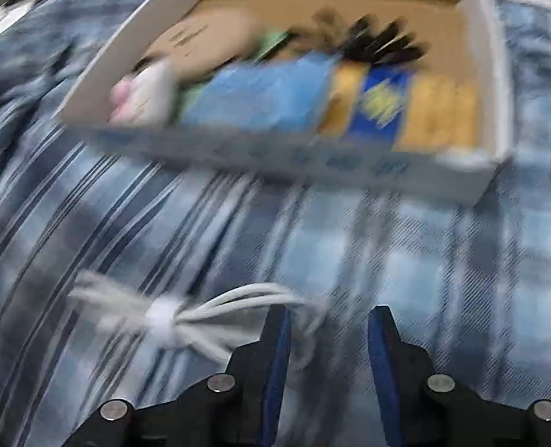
1. In the actual world, the spot at pixel column 354, row 88 is how far from the spot at pixel column 191, row 317? (Unit: cm) Return JSON.
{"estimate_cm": 13.3}
2. What distance separates the spot at pixel column 502, row 436 from the spot at pixel column 304, row 217? (Unit: cm) Return JSON.
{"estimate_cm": 12.5}
3. Camera-to-spot at pixel column 153, row 221 range? (Unit: cm) Return JSON.
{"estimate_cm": 17.9}
4. Could you tell me how far apart the spot at pixel column 153, row 221 and the spot at pixel column 176, row 428 really are? (Unit: cm) Return JSON.
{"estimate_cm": 13.0}
5. From the camera, how far is the spot at pixel column 191, row 317? (Unit: cm) Return JSON.
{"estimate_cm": 14.6}
6. Is the spot at pixel column 502, row 436 at less than 3 centimetres from the camera? Return JSON.
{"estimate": false}
7. Depth estimate for the spot at pixel column 304, row 217, please. (Unit: cm) Return JSON.
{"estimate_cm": 16.4}
8. does the spot at pixel column 354, row 88 exceed 10 centimetres in distance from the camera
Return JSON.
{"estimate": true}
